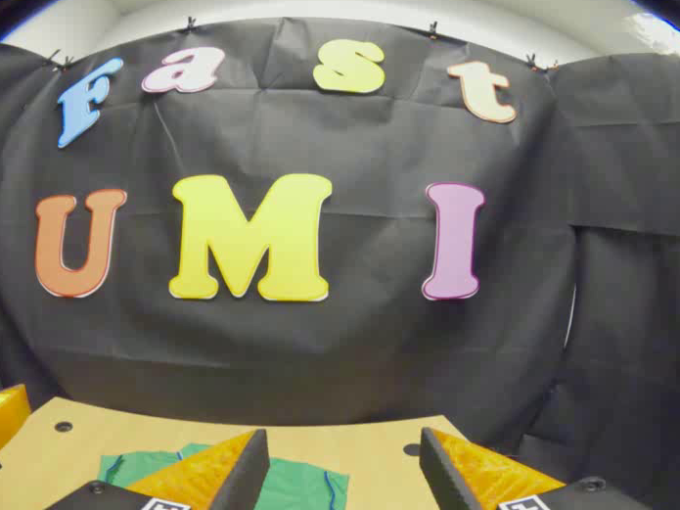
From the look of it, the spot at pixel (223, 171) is sixty-five centimetres from the camera.
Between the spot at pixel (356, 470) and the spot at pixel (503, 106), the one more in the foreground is the spot at pixel (356, 470).
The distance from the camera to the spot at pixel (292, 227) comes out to sixty-six centimetres.
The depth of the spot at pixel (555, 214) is seventy-three centimetres.
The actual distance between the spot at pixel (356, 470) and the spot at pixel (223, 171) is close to seventy-seven centimetres.
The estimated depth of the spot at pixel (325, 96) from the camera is sixty-nine centimetres.
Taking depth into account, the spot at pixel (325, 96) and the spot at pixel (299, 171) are twenty-five centimetres apart.
